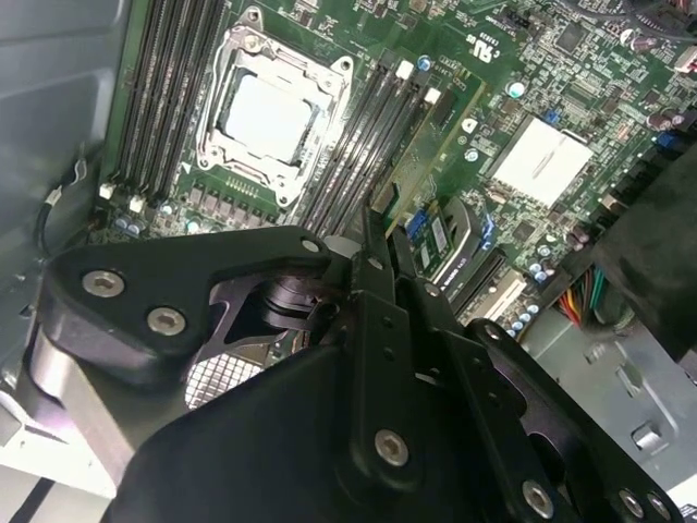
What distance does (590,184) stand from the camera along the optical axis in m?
0.273

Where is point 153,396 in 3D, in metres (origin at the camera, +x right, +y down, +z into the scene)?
(-0.032, 0.023, 0.071)

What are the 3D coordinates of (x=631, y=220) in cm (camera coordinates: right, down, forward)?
(16.4, -2.2, 24.7)

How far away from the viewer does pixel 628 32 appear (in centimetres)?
22.8

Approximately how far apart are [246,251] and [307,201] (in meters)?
0.191

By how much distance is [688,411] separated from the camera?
0.665ft

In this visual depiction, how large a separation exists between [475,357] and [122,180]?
0.873 feet

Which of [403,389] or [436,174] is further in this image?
[436,174]

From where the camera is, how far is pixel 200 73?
249mm

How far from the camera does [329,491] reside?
0.062m

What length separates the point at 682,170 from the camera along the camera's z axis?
9.06 inches

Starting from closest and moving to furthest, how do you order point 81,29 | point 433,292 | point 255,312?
point 255,312 < point 433,292 < point 81,29

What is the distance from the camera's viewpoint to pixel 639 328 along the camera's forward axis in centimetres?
24.3

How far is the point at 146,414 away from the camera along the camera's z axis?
2.68 inches

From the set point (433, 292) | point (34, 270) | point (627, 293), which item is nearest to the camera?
point (433, 292)

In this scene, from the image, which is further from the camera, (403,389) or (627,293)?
(627,293)

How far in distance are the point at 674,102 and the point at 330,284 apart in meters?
0.248

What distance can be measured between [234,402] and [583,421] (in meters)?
0.081

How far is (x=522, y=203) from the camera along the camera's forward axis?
282 millimetres

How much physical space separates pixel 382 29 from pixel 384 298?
18.2 cm

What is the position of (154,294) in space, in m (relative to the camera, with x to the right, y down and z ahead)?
(-0.034, 0.007, 0.077)

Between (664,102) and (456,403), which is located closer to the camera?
(456,403)

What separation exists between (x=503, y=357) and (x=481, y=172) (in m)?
0.183
